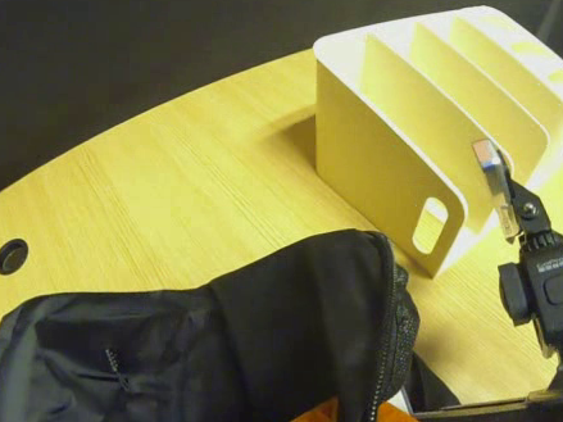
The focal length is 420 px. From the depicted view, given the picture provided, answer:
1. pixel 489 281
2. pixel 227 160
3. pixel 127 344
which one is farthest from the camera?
pixel 227 160

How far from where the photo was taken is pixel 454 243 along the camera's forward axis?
1.123 ft

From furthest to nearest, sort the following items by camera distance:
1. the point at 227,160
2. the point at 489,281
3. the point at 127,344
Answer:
1. the point at 227,160
2. the point at 489,281
3. the point at 127,344

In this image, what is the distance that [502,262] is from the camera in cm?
41.6

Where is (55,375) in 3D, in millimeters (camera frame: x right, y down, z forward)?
(-200, 150, 287)

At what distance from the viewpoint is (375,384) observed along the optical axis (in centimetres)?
12.5

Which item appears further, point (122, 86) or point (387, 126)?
point (122, 86)

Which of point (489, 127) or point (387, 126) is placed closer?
point (387, 126)

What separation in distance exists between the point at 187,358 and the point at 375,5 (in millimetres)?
719

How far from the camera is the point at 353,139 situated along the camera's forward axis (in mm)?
399

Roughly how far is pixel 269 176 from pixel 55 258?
29.6cm

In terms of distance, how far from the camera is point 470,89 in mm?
434

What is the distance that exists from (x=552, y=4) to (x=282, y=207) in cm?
95.8

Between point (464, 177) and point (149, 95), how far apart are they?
1.545 ft

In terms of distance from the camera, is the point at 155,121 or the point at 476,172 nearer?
the point at 476,172

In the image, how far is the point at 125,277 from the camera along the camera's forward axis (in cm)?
43.1

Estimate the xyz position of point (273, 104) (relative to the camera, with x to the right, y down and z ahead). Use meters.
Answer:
(-0.015, -0.186, 0.616)

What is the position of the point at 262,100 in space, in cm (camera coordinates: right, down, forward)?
(-3.4, -19.6, 62.3)

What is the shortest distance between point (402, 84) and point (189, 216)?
297 mm

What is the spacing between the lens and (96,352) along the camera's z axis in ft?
0.992

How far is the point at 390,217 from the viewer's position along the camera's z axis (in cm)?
41.4

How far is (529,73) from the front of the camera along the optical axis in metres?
0.439
